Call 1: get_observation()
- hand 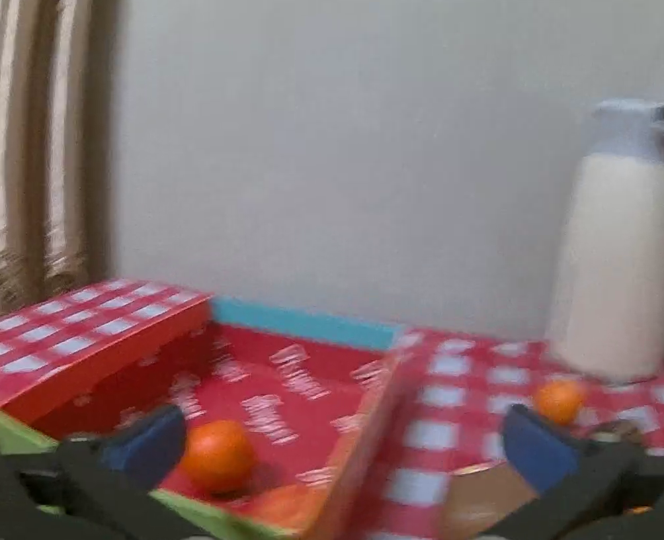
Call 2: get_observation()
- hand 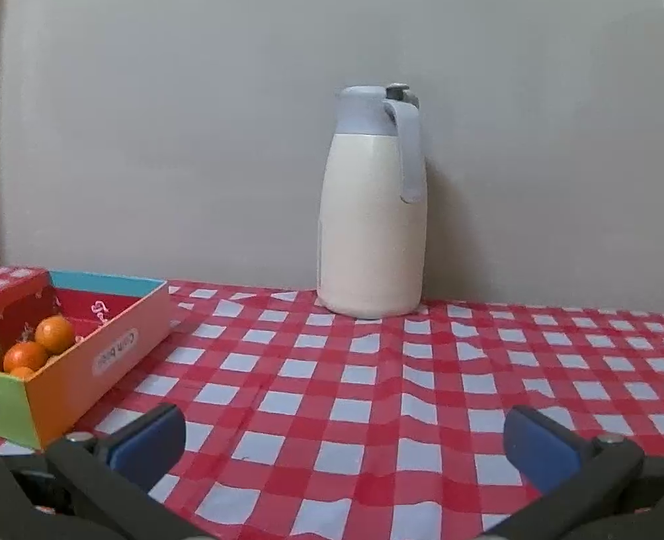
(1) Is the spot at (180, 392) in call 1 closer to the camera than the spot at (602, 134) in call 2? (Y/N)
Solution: Y
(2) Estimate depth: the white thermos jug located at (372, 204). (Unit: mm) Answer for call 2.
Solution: 536
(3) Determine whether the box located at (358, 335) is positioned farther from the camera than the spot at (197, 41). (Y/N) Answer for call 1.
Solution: N
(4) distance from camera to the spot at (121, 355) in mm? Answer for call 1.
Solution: 299
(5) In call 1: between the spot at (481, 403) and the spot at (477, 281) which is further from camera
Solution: spot at (477, 281)
